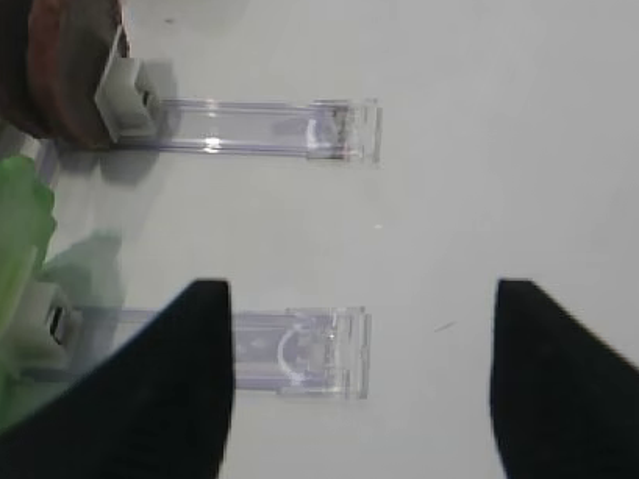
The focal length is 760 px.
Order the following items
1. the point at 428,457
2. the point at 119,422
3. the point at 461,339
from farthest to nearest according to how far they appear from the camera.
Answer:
the point at 461,339
the point at 428,457
the point at 119,422

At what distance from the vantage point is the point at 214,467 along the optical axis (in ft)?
0.378

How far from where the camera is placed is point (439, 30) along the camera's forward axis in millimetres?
443

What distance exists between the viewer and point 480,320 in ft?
1.132

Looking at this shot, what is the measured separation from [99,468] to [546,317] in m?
0.060

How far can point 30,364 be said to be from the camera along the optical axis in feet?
1.104

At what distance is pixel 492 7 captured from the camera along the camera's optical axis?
45.1 centimetres

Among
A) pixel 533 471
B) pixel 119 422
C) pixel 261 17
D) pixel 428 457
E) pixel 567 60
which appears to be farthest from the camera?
pixel 261 17

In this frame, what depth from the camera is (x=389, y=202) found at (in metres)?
0.381

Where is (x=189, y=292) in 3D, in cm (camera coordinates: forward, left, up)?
(11.3, 1.9, -0.8)

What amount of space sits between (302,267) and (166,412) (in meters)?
0.276

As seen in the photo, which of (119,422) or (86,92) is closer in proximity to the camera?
(119,422)

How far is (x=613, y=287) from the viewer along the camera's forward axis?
1.148ft

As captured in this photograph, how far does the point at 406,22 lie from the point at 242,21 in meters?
0.099

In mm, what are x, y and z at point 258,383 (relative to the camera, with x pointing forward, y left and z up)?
(336, 26, -61)

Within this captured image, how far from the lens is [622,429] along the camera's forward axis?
76mm

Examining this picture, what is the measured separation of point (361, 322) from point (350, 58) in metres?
0.167

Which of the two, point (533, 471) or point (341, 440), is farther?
point (341, 440)

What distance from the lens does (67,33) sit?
34.2 cm

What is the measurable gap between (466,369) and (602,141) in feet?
0.492

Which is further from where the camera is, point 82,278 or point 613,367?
point 82,278

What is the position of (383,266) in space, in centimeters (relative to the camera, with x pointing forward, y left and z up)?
(36.2, -3.0, -1.3)
